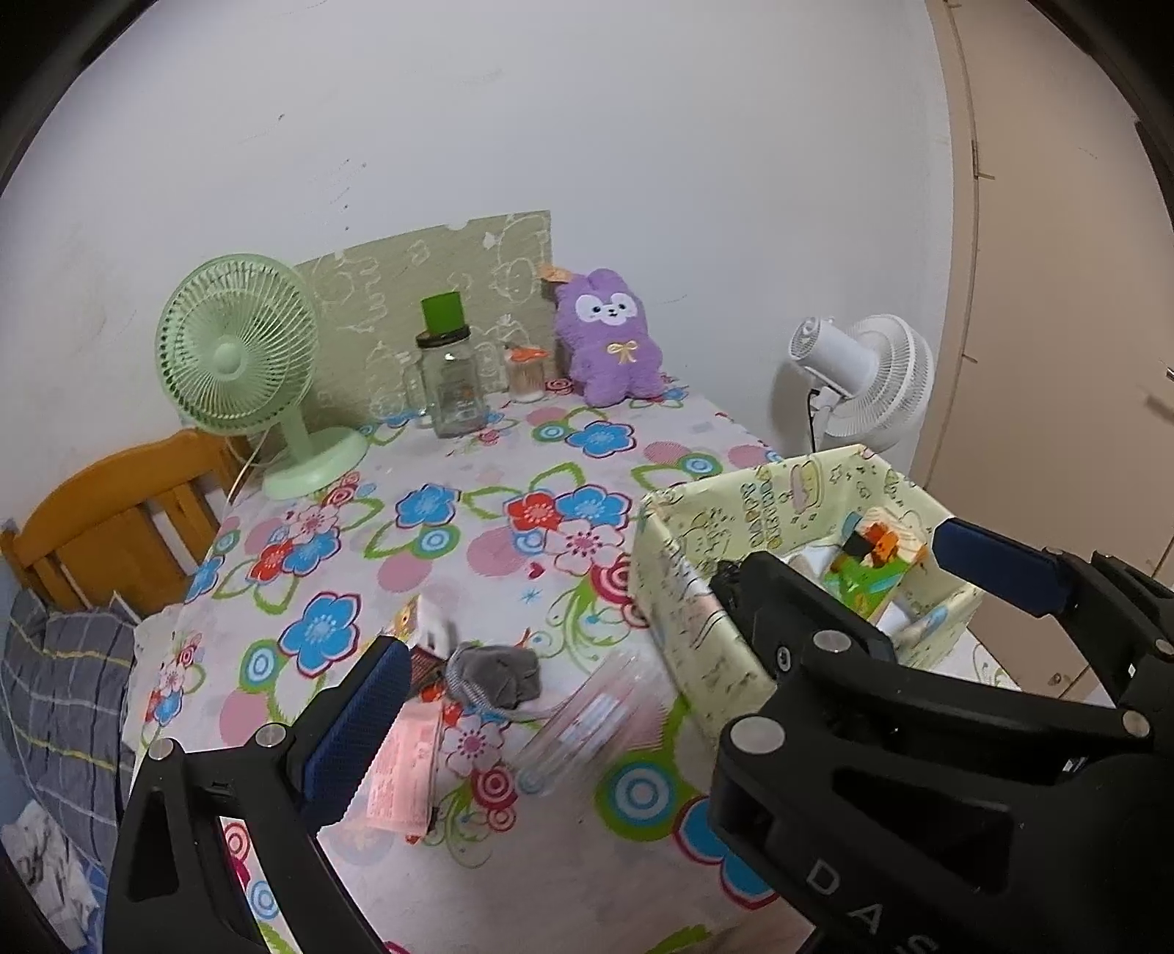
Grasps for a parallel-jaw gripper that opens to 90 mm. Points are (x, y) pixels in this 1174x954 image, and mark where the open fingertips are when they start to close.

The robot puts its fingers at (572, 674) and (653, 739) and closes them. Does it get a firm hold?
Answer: No

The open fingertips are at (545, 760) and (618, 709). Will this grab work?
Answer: No

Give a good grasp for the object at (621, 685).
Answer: [[592, 658], [613, 775]]

